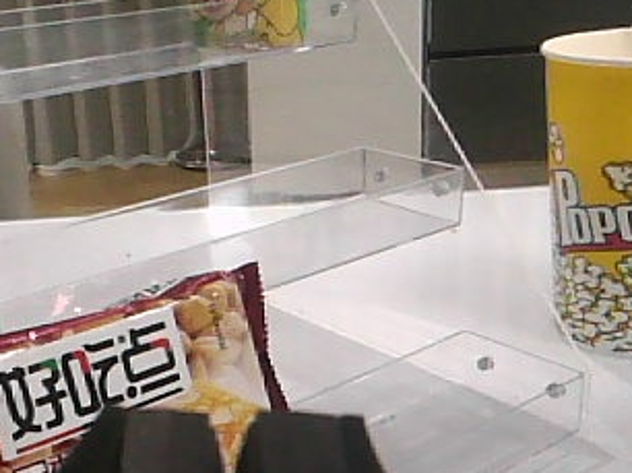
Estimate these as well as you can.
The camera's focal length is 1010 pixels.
Please give distance of point (571, 469) from point (372, 385). (Unit: centimeters)

12.8cm.

From where this photo was taken, how far away is point (571, 469) (centimeters)?

50.2cm.

What's the depth to point (36, 381) (centimeters)?

34.5cm.

